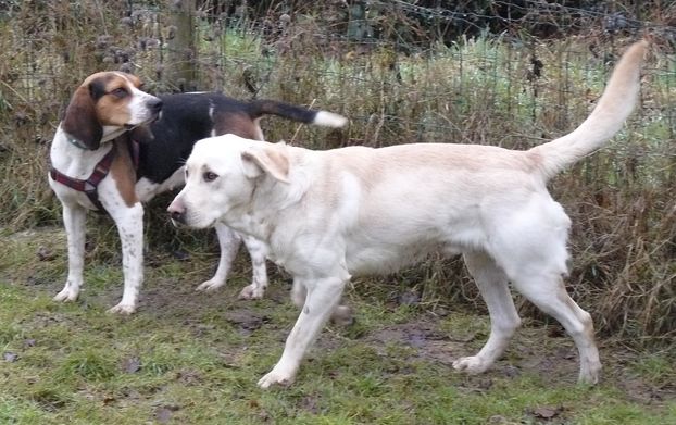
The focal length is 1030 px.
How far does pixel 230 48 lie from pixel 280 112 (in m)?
1.35

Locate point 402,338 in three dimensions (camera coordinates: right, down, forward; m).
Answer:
(0.35, 0.68, 5.57)

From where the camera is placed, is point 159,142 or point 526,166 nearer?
point 526,166

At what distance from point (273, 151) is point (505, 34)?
103 inches

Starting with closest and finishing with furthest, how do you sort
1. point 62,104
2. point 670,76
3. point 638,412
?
point 638,412 < point 670,76 < point 62,104

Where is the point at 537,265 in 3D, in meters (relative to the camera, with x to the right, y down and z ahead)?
(0.87, 0.23, 4.53)

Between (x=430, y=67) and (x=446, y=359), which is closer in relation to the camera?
(x=446, y=359)

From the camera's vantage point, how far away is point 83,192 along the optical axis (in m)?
5.82

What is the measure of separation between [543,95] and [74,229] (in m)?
2.89

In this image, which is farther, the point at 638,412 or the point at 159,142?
the point at 159,142

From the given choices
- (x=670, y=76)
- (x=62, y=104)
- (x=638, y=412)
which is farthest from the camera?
(x=62, y=104)

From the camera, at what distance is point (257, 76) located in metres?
7.01

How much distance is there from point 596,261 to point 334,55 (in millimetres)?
2294

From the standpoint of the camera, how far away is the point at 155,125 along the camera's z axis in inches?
242

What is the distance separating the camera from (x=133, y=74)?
695cm

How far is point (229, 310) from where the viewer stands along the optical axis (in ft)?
19.6

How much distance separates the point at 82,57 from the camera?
7.23m

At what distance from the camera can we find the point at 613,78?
4656 millimetres

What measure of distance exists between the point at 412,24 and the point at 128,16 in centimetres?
202

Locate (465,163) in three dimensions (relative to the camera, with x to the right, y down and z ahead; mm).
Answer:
(574, -220, 4652)

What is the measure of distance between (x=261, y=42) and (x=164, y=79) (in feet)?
2.34

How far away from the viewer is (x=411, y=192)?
464cm

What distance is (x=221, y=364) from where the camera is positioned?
4.99 metres
